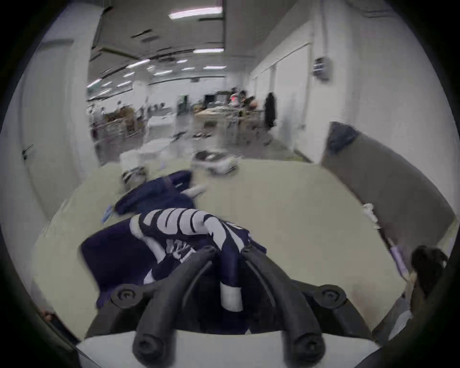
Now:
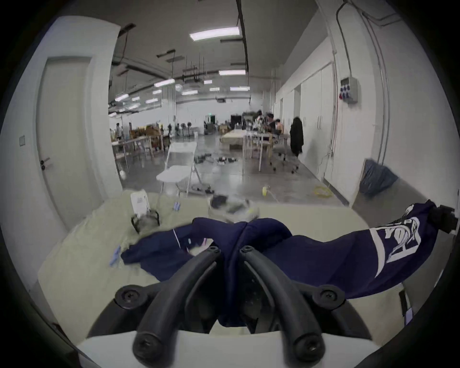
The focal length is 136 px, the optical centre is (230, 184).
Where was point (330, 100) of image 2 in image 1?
[304, 77]
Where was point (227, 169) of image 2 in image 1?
[203, 143]
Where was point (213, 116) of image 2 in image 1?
[186, 96]
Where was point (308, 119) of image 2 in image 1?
[281, 97]
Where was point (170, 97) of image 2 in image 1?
[143, 79]
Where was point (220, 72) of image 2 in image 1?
[195, 51]
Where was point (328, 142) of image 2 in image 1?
[300, 116]
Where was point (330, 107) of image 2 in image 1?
[303, 83]
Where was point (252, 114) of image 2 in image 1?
[226, 93]
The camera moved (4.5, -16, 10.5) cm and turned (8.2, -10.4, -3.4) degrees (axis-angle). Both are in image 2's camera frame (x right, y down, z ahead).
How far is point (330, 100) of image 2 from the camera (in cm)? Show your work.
In image 1: (304, 77)
Lens distortion: too large to triangulate
Depth by eye ≈ 166.6 cm
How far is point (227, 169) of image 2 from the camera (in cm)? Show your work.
In image 1: (203, 143)
Lens distortion: small
Without the rotation = (203, 143) rotated by (-8.2, 10.4, 3.4) degrees = (230, 163)
Shift in y = 163 - 169 = -6 px, too small to triangulate
Depth by eye ≈ 288.0 cm
